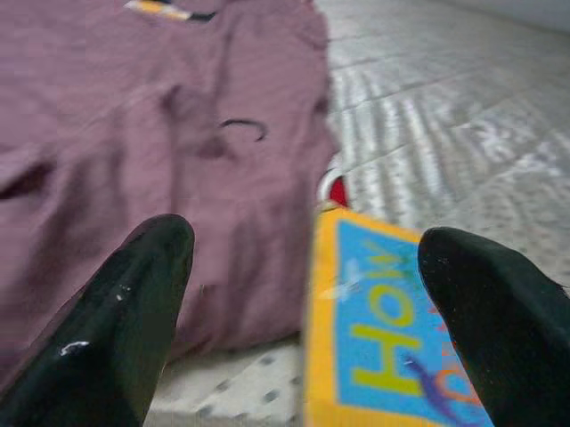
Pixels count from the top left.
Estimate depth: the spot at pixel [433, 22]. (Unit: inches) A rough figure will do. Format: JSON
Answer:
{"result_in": 37}
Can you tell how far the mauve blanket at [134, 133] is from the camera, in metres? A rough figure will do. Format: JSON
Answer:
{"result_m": 0.19}
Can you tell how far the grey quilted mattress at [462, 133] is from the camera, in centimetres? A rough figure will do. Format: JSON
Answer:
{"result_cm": 48}
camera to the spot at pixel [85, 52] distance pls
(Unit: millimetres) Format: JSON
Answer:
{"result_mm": 368}
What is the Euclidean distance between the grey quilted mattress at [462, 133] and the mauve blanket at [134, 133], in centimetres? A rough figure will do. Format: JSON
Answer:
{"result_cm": 43}
